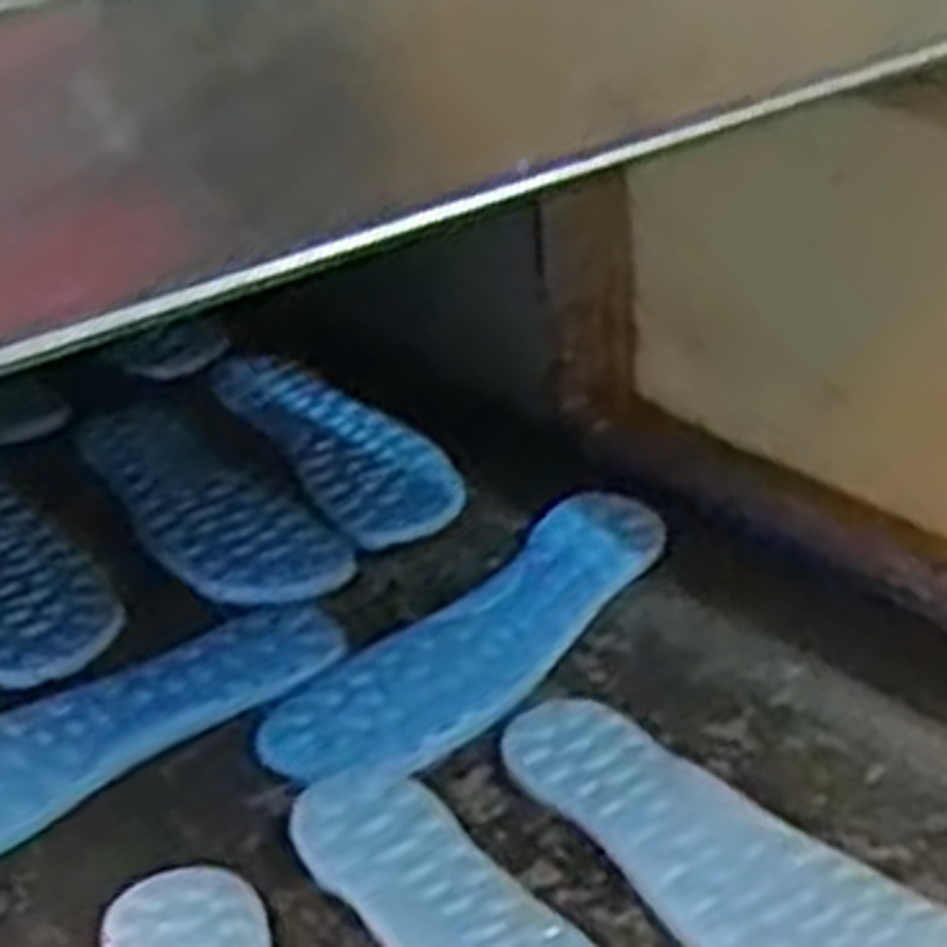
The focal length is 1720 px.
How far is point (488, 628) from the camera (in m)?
0.838
